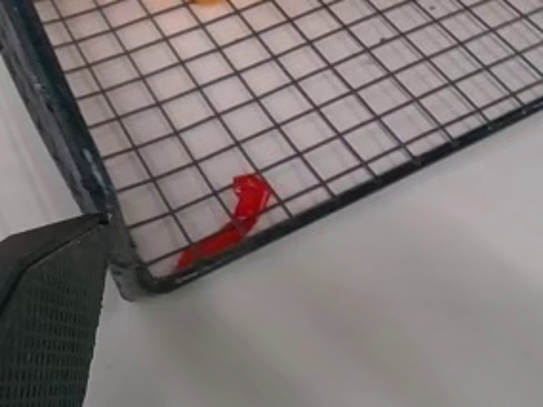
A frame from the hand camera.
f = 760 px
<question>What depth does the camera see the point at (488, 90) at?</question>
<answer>21.3 cm.</answer>
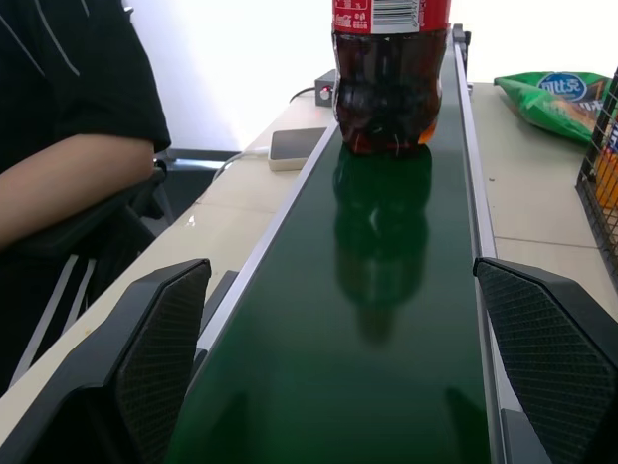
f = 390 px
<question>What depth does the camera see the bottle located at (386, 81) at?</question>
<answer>20.0 cm.</answer>
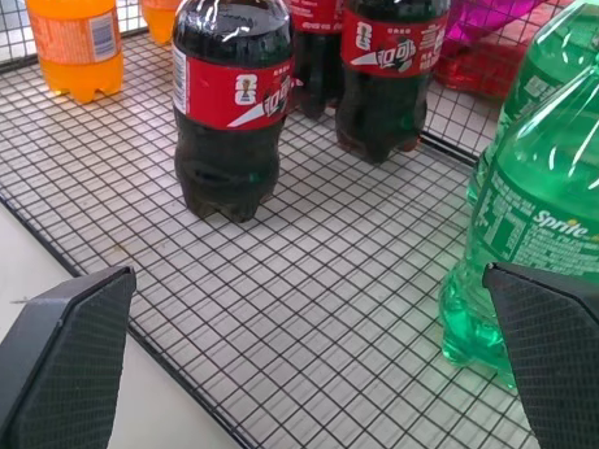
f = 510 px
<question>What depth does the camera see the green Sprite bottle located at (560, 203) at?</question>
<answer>17.3 cm.</answer>
